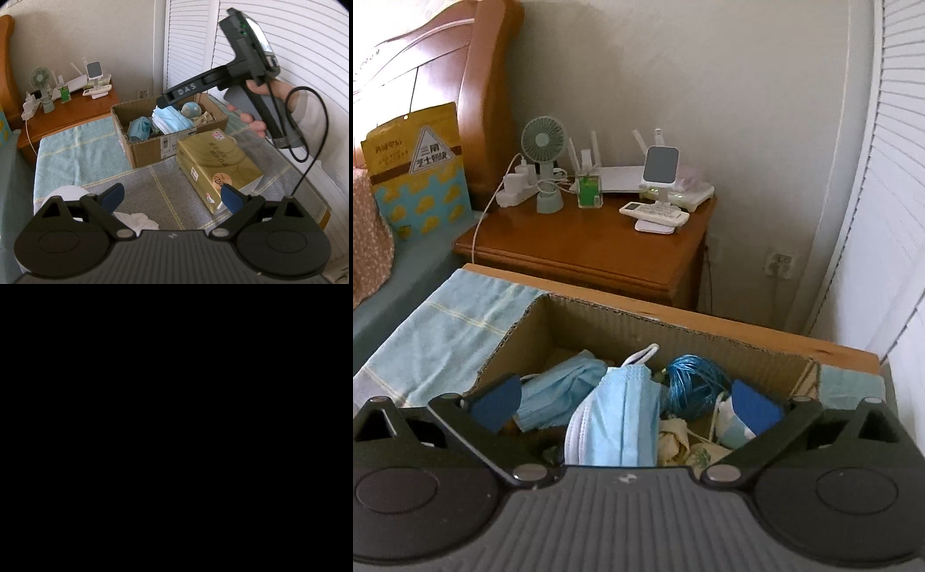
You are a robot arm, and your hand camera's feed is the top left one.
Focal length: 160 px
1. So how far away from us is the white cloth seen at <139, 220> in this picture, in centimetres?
20.9 centimetres
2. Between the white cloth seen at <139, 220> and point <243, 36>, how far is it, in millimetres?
258 millimetres
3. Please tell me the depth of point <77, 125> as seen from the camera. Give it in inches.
15.9 inches
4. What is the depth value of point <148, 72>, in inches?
37.3 inches
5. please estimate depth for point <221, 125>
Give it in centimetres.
34.1 centimetres
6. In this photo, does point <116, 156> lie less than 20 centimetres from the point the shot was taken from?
No
